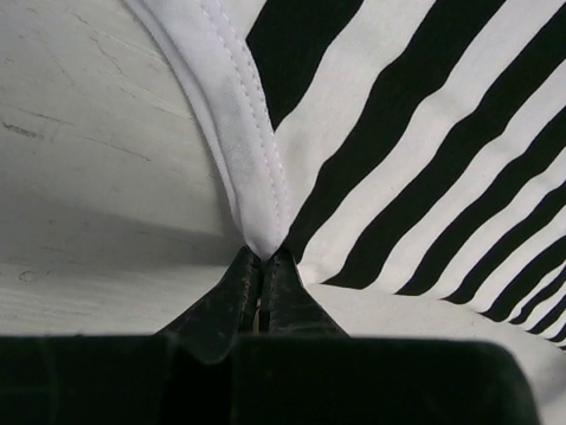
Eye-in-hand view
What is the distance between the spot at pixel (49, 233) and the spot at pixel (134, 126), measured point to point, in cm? 3.6 cm
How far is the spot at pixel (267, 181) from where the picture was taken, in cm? 12.6 cm
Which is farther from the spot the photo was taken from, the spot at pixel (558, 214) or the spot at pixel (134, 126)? the spot at pixel (558, 214)
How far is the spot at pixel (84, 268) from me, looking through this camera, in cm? 12.6 cm
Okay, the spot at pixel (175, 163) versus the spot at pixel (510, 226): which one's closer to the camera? the spot at pixel (175, 163)
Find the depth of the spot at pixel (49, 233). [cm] 11.5 cm
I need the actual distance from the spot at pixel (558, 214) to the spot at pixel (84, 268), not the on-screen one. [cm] 19.8 cm
